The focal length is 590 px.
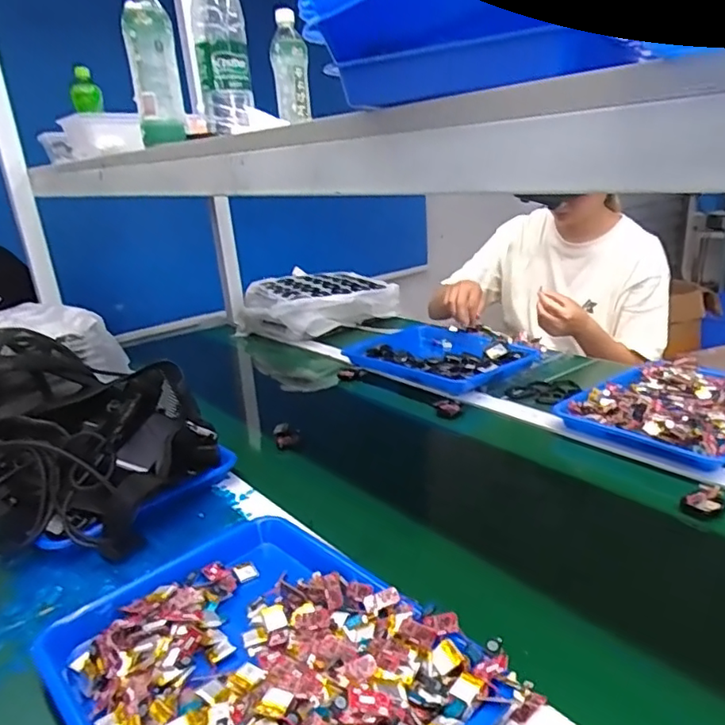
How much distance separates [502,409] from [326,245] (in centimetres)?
130.1

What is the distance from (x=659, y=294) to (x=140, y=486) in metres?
1.004

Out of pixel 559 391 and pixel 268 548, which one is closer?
pixel 268 548

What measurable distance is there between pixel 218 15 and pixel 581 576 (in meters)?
1.183

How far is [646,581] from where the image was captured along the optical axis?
45.58 inches

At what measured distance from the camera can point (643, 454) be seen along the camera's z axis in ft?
2.443

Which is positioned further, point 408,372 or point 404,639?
point 408,372

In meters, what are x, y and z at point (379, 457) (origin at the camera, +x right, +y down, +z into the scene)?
(0.056, 0.307, 1.881)

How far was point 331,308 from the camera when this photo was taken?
4.237ft

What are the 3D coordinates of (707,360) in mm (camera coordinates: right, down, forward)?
(1298, -6, 2171)

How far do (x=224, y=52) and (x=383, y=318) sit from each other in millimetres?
756

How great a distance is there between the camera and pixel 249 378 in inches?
61.43

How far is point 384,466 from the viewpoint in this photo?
1.900 metres

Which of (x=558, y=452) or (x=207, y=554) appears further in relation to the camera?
(x=558, y=452)

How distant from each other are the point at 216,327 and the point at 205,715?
123.4cm

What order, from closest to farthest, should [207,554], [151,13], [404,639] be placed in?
[404,639]
[207,554]
[151,13]

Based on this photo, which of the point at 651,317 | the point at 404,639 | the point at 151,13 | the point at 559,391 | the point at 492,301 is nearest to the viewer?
the point at 404,639

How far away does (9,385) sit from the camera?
0.832 meters

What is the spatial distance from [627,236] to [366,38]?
94.6 centimetres

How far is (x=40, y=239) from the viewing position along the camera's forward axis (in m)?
1.242

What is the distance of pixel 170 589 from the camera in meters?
0.530

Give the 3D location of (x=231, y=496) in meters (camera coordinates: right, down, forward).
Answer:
(-0.162, 0.167, 0.729)

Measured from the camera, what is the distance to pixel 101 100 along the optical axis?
4.405 feet
